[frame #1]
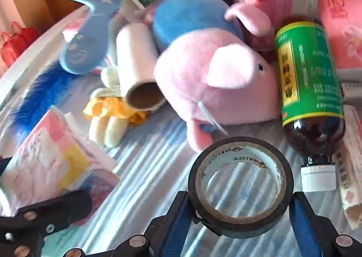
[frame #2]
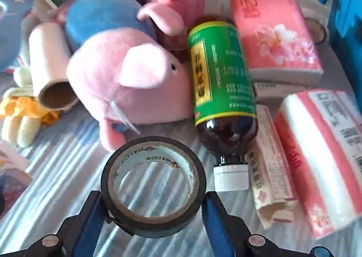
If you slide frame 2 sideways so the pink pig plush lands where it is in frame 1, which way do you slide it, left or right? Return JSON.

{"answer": "right"}

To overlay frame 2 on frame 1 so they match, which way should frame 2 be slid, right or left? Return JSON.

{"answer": "right"}

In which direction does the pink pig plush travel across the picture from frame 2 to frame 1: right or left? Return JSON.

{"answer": "right"}

